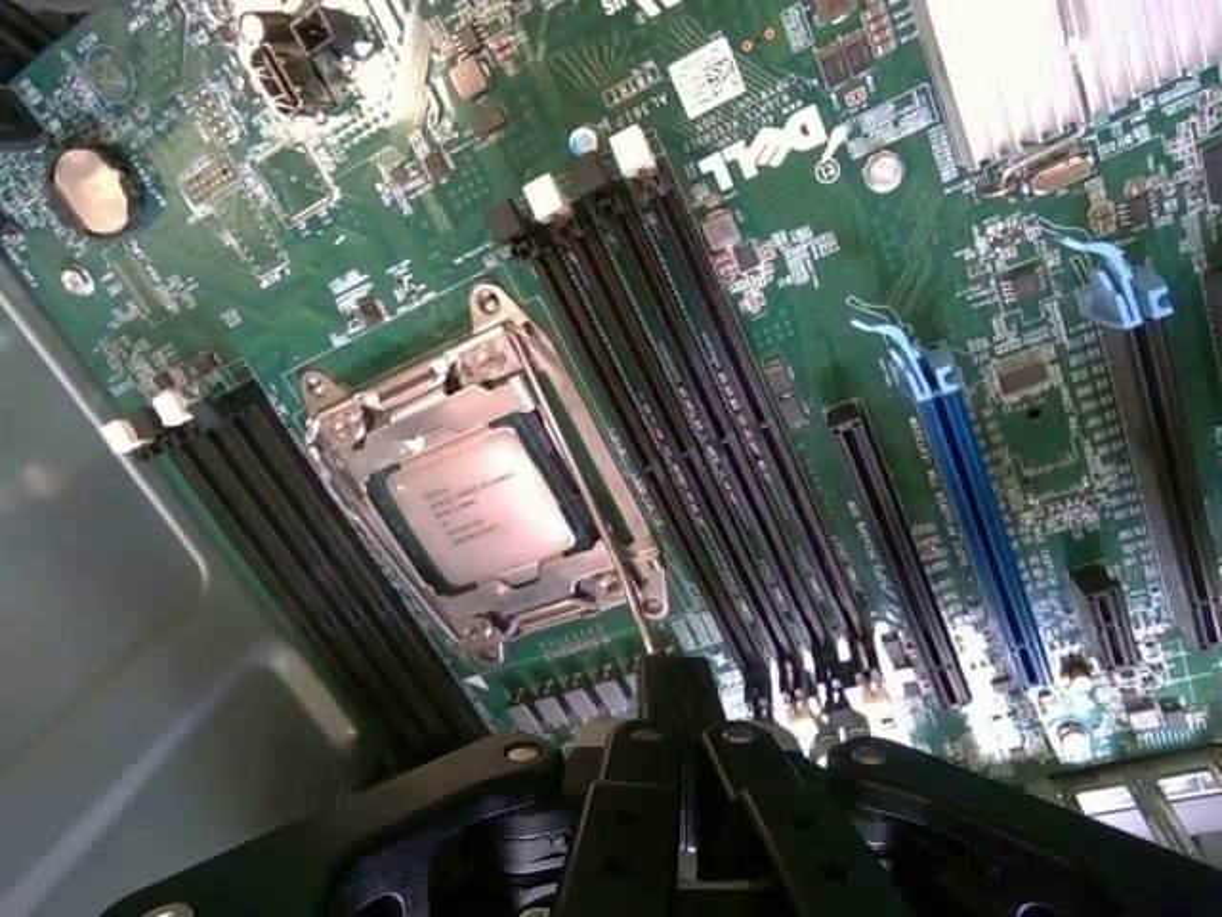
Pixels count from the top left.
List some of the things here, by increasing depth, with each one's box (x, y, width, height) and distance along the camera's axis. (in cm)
silver metal heatsink: [915, 0, 307, 170]; 13.6 cm
green motherboard: [0, 0, 1222, 778]; 17.1 cm
silver CPU processor: [302, 285, 364, 380]; 19.4 cm

